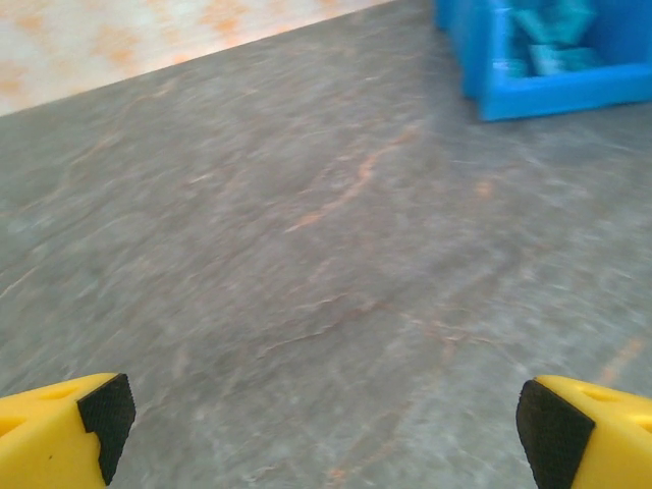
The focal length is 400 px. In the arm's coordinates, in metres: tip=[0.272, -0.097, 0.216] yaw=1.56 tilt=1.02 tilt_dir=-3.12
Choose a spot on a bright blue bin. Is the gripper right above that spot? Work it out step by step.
Bright blue bin: pixel (476, 24)
Going straight down, the gripper lands at: (348, 462)
Offset right in the picture ≈ 0.138 m
Offset up in the picture ≈ 0.360 m
Picture right, in the arm's axes = (cos(yaw), sin(yaw)) = (cos(1.56), sin(1.56)) = (0.011, 1.000)
Picture up, in the arm's axes = (-sin(yaw), cos(yaw)) = (-1.000, 0.011)
Move = offset right · picture right + offset up · picture up = 0.138 · (0.011, 1.000) + 0.360 · (-1.000, 0.011) = (-0.358, 0.142) m
New position = tip + move = (0.272, -0.097) + (-0.358, 0.142) = (-0.086, 0.045) m
Length of the move = √((-0.358)² + 0.142²) = 0.385 m
Lined up (within 0.02 m)? 0.385 ≥ 0.02, so no
